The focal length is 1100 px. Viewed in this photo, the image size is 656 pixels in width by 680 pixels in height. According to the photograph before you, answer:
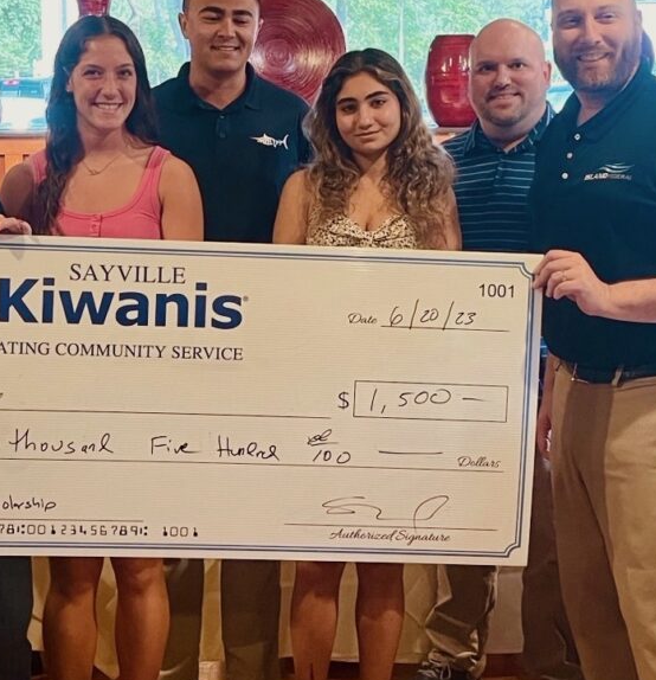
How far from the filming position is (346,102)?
2127 mm

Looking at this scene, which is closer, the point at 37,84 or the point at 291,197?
the point at 291,197

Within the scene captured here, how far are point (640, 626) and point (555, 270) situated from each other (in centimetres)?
64

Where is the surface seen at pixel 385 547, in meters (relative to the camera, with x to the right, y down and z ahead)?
(0.11, 0.39, 2.07)

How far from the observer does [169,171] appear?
2111mm

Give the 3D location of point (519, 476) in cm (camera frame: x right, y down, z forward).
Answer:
(35, 26, 208)

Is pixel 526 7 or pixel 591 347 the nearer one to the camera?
pixel 591 347

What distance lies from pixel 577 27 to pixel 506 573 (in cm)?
145

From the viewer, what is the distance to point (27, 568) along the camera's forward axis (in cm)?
212

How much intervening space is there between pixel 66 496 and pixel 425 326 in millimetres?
733

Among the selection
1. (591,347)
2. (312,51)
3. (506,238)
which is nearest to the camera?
(591,347)

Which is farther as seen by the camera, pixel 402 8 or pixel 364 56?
pixel 402 8

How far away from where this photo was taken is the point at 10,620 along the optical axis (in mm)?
2069

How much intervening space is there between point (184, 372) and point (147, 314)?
126 millimetres

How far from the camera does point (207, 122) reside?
7.79 ft

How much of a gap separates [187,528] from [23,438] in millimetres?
348

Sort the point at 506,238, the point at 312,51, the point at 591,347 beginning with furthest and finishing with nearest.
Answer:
the point at 312,51
the point at 506,238
the point at 591,347

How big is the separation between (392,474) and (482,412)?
0.20 metres

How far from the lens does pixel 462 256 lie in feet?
6.58

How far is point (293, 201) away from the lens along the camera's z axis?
7.14 ft

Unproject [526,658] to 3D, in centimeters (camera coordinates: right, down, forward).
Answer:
(49, 80, 278)

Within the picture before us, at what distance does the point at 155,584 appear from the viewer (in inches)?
86.6

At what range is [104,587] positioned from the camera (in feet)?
8.90
